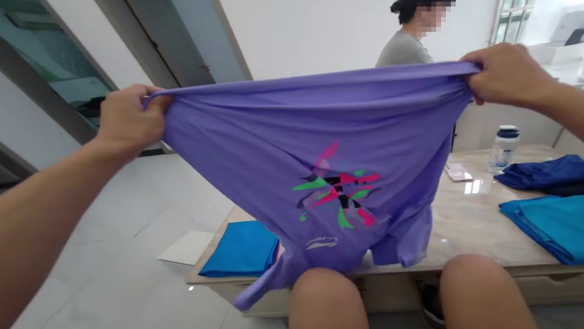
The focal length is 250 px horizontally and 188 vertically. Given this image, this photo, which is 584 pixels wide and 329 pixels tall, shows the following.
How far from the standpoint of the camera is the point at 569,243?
18.05 inches

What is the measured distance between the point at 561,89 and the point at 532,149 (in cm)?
96.2

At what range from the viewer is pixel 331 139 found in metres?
0.41

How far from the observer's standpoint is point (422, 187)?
0.48m

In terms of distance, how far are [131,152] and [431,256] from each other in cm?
68.2

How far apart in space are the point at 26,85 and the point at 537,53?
4451 mm

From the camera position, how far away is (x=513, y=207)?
2.022 ft

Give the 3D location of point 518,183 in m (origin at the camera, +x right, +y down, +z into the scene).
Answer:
(0.751, 0.079, 0.720)

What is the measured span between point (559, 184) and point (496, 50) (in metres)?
0.72

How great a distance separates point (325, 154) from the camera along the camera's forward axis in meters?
0.43

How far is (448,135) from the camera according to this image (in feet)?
1.26

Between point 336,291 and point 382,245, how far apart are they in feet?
0.84

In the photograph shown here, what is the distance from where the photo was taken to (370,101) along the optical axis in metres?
0.35

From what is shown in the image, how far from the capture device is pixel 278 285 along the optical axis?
50.1 centimetres

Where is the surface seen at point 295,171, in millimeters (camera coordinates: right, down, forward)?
(10, 17, 449)

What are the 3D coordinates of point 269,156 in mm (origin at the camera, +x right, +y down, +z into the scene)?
(-32, -17, 423)

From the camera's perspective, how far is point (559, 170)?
2.167 feet
